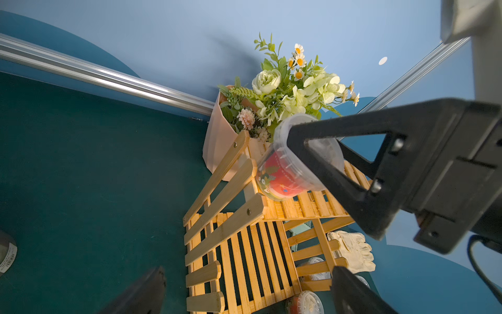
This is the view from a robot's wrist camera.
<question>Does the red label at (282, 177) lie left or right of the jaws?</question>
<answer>right</answer>
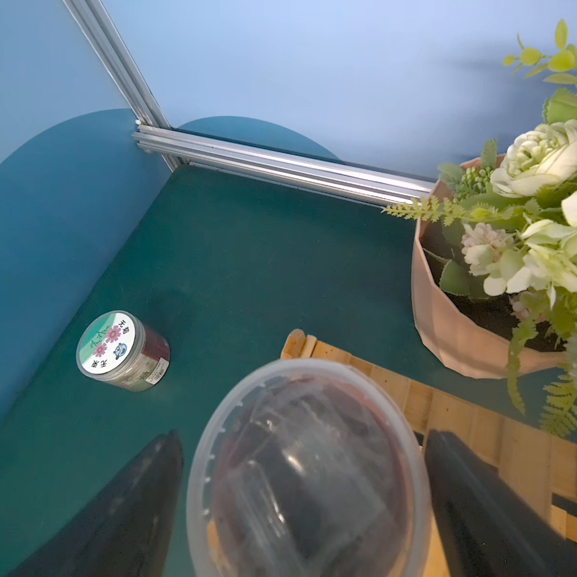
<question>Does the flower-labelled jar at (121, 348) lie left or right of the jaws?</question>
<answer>left</answer>
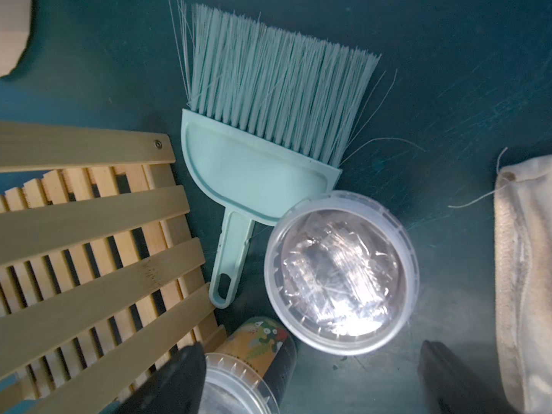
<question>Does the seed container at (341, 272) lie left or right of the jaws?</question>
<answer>right</answer>
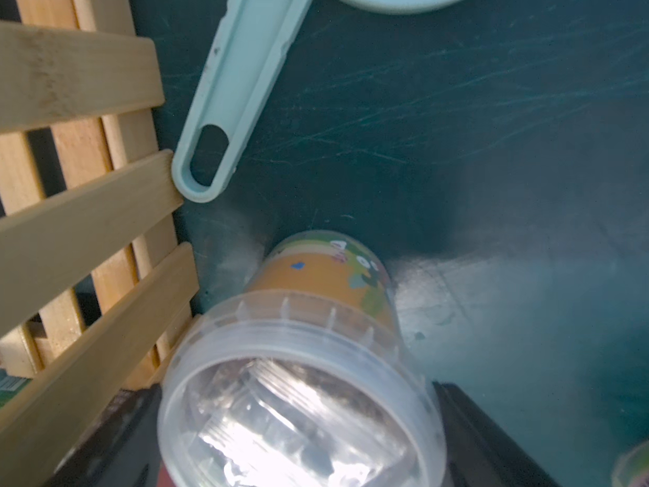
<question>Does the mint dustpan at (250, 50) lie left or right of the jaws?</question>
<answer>left</answer>
